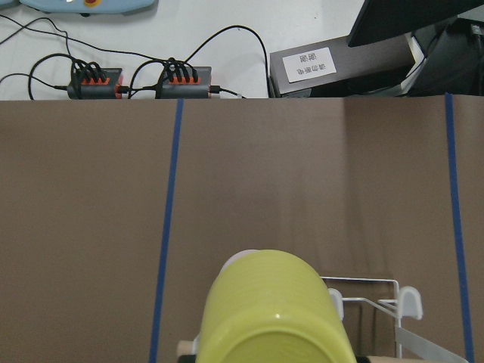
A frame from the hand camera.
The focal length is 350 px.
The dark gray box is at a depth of 57.6 centimeters.
